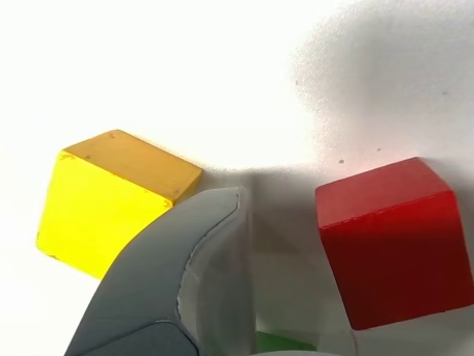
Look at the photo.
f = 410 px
[request] Suppose the robot spins its wrist half a turn around the camera's viewing axis. Would the yellow cube @ <111, 198> then appear left or right of the red cube @ <391, 262>?
[reply] right
[request] In a depth image where larger numbers mean farther from the camera, which would have the smaller value, the green cube @ <282, 340> or the yellow cube @ <111, 198>?
[reply] the yellow cube
[request] In a depth map where nearer surfaces are rendered brighter, which of the red cube @ <391, 262> or the green cube @ <282, 340> would appear brighter?
[reply] the red cube
[request] If the green cube @ <282, 340> started tipping sideways toward the red cube @ <391, 262>, which side of the green cube @ <282, 340>, left or right as the camera sees it, would need a brace?
[reply] right
[request] Someone behind the camera has a finger on the green cube @ <282, 340>. Should I tell them to slide it right or left to reach the yellow cube @ <111, 198>?
[reply] left
[request] In a y-up frame laid over the photo, is the y component of the offset vector from the yellow cube @ <111, 198> toward the green cube @ <282, 340> negative or positive?
[reply] negative
